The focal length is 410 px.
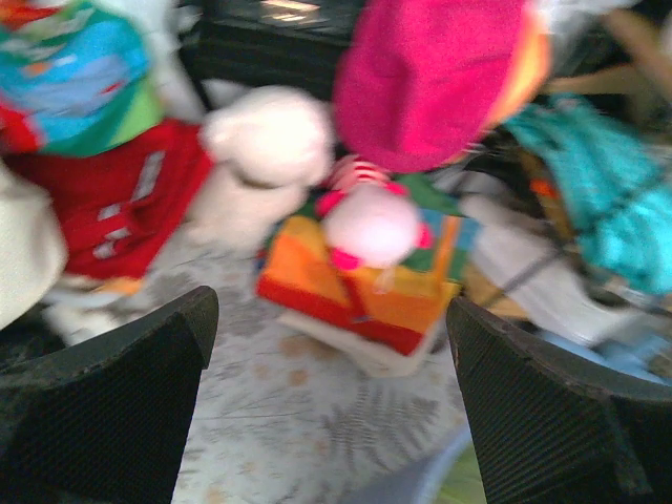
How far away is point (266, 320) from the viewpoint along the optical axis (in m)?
0.502

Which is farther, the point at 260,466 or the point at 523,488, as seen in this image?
the point at 260,466

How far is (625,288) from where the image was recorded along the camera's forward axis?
44.8 cm

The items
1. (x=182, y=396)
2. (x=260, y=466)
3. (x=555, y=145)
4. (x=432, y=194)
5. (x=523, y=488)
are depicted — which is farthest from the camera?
(x=432, y=194)

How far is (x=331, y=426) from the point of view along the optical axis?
460 millimetres

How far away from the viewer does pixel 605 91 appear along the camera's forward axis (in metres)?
0.522

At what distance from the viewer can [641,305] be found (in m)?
0.467

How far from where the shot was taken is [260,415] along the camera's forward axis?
44.0 centimetres

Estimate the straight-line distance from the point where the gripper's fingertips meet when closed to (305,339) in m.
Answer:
0.369

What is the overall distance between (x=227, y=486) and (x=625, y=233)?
1.574 ft

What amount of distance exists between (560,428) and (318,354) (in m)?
0.441

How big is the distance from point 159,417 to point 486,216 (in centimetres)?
62.6

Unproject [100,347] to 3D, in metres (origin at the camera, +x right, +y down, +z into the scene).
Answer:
(-0.053, 0.020, 0.091)

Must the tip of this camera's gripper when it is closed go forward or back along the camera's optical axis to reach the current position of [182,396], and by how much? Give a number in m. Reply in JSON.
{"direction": "back", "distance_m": 0.030}

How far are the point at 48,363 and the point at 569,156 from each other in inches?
20.88

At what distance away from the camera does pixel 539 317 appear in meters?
0.600

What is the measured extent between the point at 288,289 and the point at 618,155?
1.351 ft

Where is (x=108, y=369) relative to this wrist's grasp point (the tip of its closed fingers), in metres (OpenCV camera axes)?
(-0.044, 0.007, -0.069)

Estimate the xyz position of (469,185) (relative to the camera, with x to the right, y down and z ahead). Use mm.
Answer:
(223, -122, 680)

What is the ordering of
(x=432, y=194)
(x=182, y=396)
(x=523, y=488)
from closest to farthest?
(x=523, y=488)
(x=182, y=396)
(x=432, y=194)

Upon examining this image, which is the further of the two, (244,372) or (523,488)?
(244,372)

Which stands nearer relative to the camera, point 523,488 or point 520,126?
point 523,488

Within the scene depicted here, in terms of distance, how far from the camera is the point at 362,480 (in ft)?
1.449

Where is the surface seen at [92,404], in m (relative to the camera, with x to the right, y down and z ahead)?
(-0.046, 0.027, 0.076)

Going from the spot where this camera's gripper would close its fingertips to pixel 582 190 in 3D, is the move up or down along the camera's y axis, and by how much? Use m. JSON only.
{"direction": "up", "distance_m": 0.092}

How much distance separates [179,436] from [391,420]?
42.1 centimetres

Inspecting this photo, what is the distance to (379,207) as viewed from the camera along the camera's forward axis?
21.03 inches
